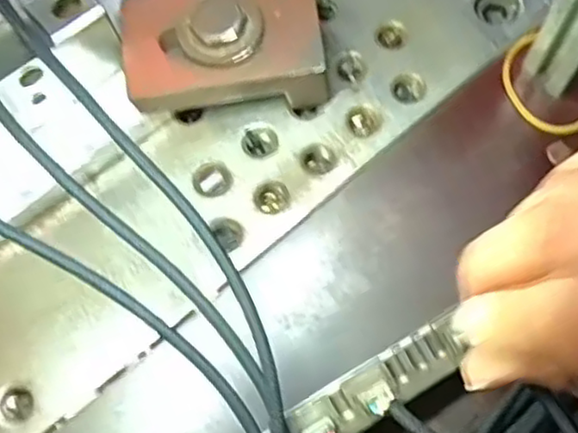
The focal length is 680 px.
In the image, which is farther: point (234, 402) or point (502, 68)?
point (502, 68)

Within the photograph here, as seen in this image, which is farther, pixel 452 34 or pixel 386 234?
pixel 452 34

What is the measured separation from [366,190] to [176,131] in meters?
0.08

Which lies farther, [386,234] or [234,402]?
[386,234]

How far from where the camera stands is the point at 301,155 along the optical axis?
274mm

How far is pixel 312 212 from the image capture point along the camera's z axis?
0.27 m

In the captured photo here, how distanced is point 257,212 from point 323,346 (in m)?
0.06

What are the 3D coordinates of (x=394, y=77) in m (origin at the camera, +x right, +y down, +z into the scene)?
(0.044, -0.058, 0.283)

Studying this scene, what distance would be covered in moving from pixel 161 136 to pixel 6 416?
0.12 m

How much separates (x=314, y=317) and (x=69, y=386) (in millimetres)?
93

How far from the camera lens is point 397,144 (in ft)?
0.90

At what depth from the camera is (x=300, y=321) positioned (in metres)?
0.25

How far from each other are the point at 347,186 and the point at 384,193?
0.01 metres

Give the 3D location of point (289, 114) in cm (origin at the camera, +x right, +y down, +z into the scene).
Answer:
(0.1, -4.2, 27.9)

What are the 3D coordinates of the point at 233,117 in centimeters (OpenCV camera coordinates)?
(-2.2, -4.0, 28.1)

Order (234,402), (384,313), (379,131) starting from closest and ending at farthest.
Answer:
(234,402), (384,313), (379,131)

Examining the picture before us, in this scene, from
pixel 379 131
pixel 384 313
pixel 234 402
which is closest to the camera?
pixel 234 402

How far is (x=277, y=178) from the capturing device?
10.66 inches

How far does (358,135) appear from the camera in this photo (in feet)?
0.91

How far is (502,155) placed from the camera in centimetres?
26.7

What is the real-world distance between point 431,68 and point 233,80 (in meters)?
0.09

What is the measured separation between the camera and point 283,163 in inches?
10.75

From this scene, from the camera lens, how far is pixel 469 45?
282mm
